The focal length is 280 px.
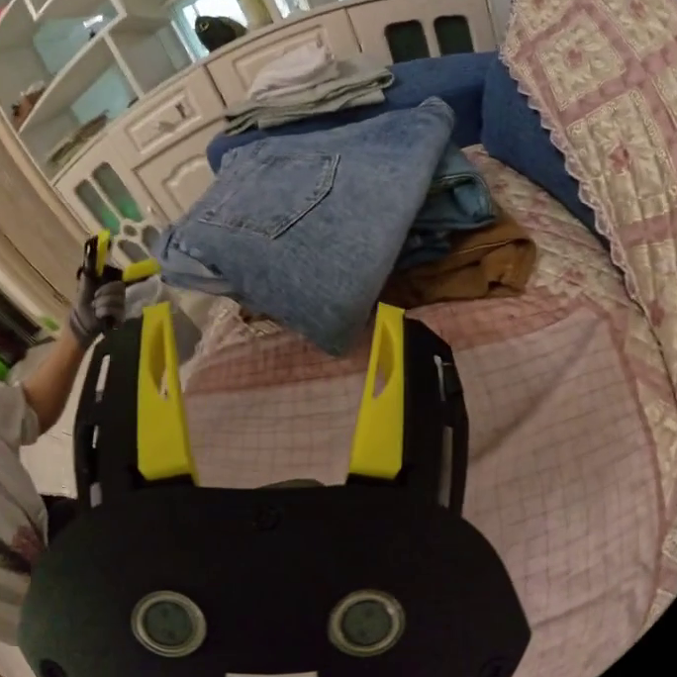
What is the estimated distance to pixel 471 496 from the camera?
0.267 m

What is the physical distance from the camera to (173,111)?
0.884 meters

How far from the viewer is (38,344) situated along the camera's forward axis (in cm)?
229.1

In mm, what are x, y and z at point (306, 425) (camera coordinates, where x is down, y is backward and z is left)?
(120, -376, 42)

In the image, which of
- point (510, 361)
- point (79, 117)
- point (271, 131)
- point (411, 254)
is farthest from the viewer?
point (79, 117)

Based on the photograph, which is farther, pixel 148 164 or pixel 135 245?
pixel 135 245

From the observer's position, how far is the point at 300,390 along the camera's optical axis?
0.411 m

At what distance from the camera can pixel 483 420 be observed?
0.310 metres

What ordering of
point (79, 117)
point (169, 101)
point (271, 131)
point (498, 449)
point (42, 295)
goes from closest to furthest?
point (498, 449), point (271, 131), point (169, 101), point (79, 117), point (42, 295)

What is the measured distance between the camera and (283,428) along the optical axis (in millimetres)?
381

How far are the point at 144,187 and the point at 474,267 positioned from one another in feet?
5.638

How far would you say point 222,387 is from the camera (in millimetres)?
459

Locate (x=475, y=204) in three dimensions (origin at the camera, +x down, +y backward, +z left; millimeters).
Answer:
(-193, -370, -216)

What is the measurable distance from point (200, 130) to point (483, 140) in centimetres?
124.1

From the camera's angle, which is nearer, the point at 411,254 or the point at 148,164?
the point at 411,254

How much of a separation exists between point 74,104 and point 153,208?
1.227 m

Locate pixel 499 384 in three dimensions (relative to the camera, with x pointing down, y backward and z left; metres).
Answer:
(0.061, -0.325, -0.204)

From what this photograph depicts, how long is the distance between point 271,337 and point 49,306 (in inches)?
120.65

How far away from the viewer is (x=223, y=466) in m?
0.368

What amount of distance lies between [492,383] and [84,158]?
2.072 metres

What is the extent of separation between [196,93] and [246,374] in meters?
1.323

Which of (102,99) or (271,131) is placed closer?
(271,131)

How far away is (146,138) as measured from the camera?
96.0 centimetres
